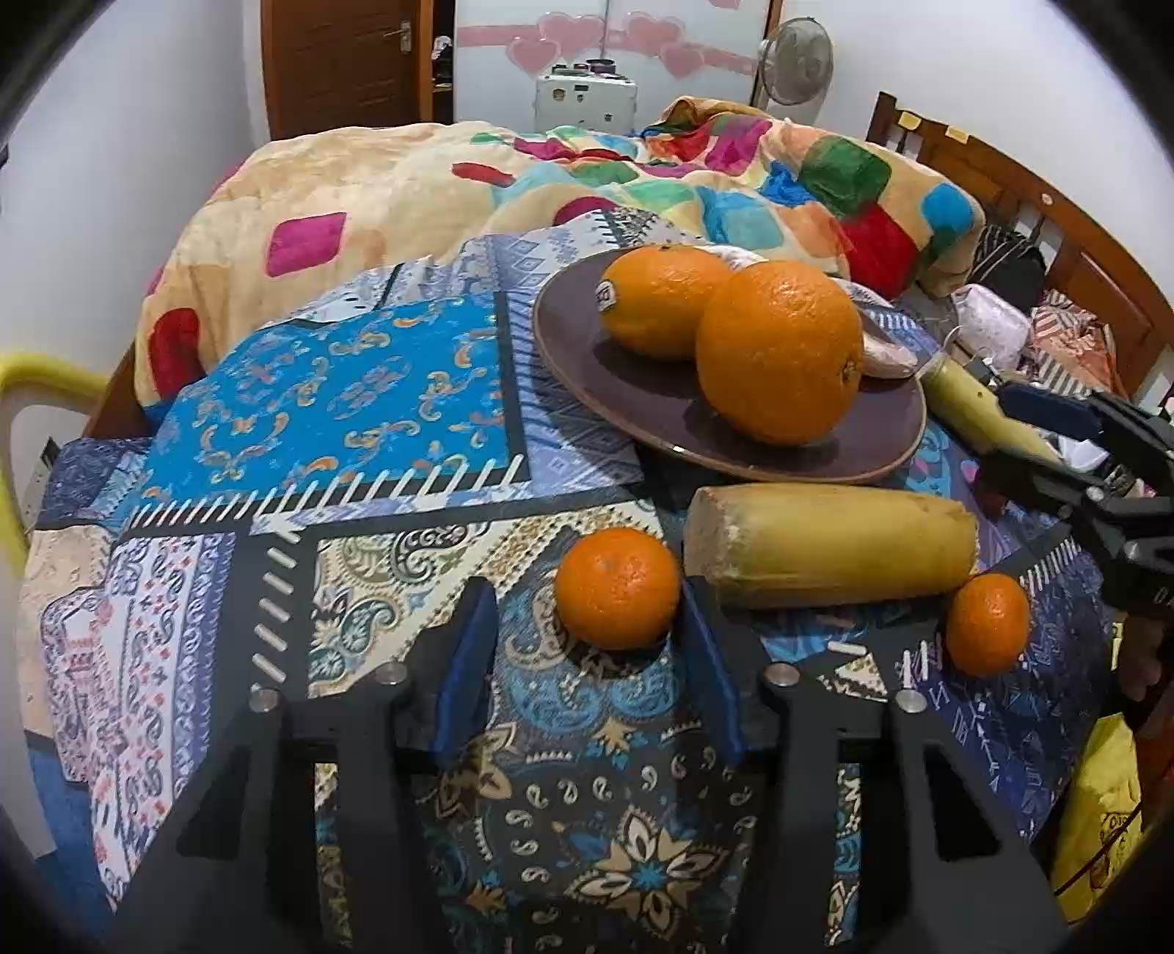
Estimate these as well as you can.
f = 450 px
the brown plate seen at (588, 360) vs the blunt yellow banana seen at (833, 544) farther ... the brown plate
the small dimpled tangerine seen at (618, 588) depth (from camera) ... 11 cm
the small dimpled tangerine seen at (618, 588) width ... 3 cm
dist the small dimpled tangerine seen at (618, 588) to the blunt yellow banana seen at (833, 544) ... 6 cm
